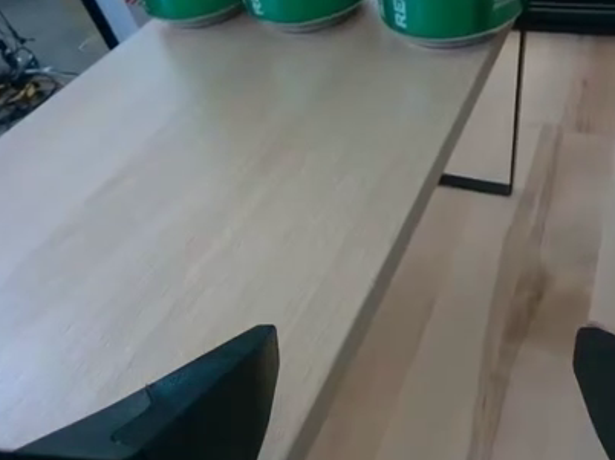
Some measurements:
Is the green can near (188, 3) past the 40 cm mark from the gripper's fingertips when measured in a straight line?
no
Which side should the gripper move toward to decrease its distance from the thin black shelf leg near (497, 188)?
right
Toward the thin black shelf leg near (497, 188) in the image: is the green can near (188, 3) moved up or down?
down
would the thin black shelf leg near (497, 188) travel farther from the camera or closer to it on its way to the green can near (188, 3)?
closer
